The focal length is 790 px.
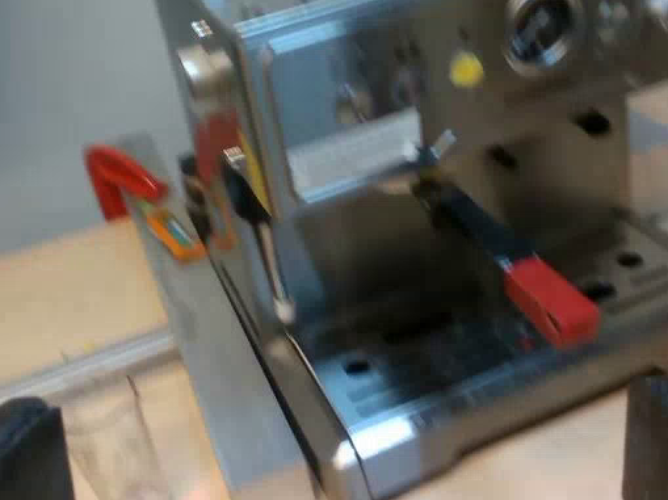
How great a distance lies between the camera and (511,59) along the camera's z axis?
402mm

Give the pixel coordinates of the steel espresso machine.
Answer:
[420, 197]

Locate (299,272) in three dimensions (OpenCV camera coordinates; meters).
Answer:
(-0.024, 0.016, 0.556)

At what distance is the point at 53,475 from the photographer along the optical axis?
11.2 centimetres

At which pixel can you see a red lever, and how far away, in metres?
[118,177], 0.825 metres

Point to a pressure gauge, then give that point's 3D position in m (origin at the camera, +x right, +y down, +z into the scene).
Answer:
[542,24], at (0.103, -0.111, 0.399)

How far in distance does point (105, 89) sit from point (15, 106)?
125 millimetres

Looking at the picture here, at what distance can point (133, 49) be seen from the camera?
1.124 metres

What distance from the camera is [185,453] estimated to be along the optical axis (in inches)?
22.65

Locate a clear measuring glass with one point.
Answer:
(125,453)

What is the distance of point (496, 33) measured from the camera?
1.285 ft

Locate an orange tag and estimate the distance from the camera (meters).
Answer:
(177,234), 0.714 meters

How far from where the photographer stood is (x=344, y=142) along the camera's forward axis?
38.8 cm

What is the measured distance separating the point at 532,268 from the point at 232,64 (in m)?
0.171

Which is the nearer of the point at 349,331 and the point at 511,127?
the point at 511,127

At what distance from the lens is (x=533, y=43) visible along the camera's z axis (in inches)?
15.87

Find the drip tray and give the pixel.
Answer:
(512, 354)

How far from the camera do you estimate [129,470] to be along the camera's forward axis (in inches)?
19.09

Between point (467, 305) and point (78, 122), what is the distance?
770 millimetres

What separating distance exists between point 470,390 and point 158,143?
0.615 metres

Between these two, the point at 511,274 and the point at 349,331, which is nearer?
the point at 511,274

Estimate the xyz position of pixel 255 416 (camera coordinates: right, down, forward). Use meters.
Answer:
(-0.052, 0.111, 0.527)

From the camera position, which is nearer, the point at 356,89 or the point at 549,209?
the point at 356,89
